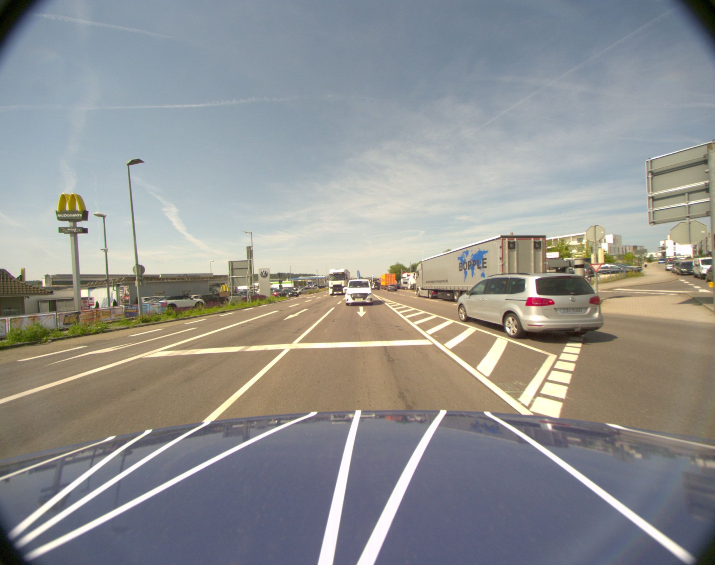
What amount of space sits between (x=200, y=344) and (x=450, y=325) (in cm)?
856

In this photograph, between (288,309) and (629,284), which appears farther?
(629,284)

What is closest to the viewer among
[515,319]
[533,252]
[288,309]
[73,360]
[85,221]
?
[515,319]

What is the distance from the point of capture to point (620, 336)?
4.95 meters

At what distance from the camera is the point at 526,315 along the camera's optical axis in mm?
6030

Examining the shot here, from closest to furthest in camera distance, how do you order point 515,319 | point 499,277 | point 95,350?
point 515,319 → point 95,350 → point 499,277

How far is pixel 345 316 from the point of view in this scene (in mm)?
12618

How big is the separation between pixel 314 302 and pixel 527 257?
17.4m

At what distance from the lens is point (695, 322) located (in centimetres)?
876

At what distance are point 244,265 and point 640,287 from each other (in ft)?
114

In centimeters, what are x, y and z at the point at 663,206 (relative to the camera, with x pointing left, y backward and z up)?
(-1235, -1020, 319)

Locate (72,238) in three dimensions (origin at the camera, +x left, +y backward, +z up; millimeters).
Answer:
(33157, -29046, 5405)

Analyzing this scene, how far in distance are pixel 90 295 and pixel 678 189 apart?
63.3m

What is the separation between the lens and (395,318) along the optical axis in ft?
38.0

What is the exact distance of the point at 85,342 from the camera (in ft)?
32.0

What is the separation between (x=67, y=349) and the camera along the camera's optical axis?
28.1 feet

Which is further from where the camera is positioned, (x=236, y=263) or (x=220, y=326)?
(x=236, y=263)

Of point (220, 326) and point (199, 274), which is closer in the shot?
point (220, 326)

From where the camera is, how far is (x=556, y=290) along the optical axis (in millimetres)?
5341

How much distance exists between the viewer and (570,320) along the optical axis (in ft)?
16.5

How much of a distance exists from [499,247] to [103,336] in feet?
62.0

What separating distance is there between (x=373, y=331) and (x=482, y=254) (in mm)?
10087

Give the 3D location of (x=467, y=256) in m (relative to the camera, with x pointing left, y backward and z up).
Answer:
(-7.34, -16.97, 1.93)
